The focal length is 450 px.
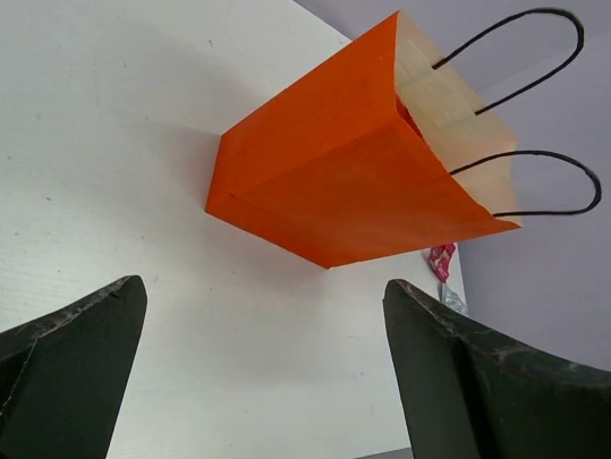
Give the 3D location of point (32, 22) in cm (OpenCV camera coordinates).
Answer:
(-27.0, -20.5, 42.3)

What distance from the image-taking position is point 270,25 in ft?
2.24

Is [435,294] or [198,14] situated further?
[435,294]

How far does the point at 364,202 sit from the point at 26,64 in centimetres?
35.1

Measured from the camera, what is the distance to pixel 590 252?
2.637ft

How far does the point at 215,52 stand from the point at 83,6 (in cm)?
17.1

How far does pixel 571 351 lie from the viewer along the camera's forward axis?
2.606ft

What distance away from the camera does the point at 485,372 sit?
0.254 ft

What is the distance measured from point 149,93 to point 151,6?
0.398 feet

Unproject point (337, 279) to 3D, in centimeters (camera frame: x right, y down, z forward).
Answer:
(4.5, 7.1, 64.0)

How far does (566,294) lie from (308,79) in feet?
2.13

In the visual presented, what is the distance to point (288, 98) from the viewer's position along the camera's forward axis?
463 millimetres

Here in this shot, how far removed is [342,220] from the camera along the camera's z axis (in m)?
0.48

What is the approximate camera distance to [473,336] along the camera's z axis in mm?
94

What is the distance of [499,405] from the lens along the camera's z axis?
0.238 ft

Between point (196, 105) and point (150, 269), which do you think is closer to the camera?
point (150, 269)

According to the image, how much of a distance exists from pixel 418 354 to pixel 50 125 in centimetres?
42.5

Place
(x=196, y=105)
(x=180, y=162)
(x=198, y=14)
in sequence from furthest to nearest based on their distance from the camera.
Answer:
(x=198, y=14)
(x=196, y=105)
(x=180, y=162)

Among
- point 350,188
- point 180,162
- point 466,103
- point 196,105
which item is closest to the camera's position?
point 350,188

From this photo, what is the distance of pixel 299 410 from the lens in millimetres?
534

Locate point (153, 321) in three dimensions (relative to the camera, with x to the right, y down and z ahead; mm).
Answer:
(-152, 92, 434)

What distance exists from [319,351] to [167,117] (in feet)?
1.14

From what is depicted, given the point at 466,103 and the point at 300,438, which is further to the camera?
the point at 300,438
